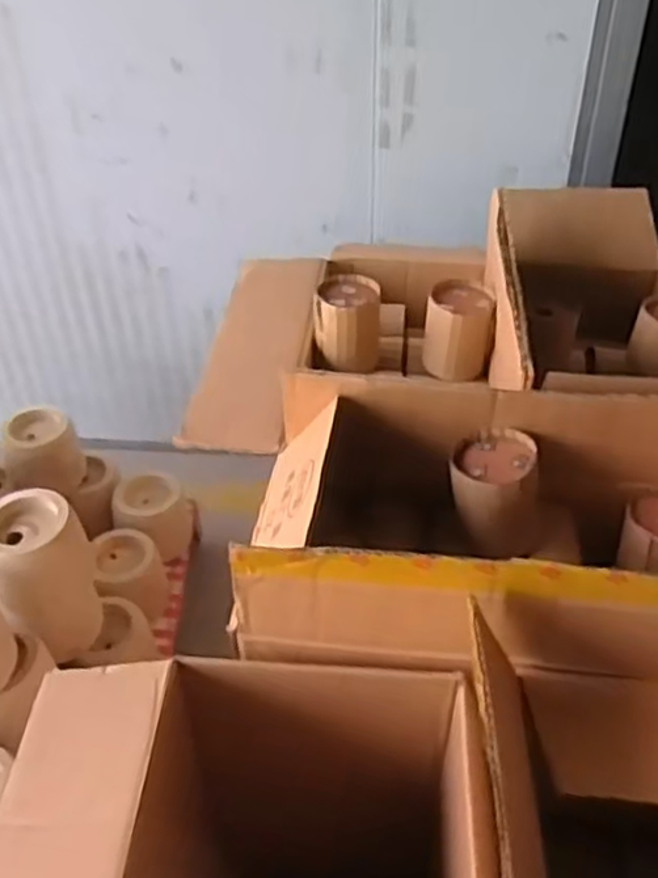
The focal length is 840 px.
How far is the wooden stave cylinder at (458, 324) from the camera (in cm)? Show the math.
Edges: (457, 279), (457, 382)
Real size: about 13.5 cm
Size in the image = 382 - 279 = 103 px
Depth = focal length * real size / size in the image = 840 * 13.5 / 103 = 110.1 cm
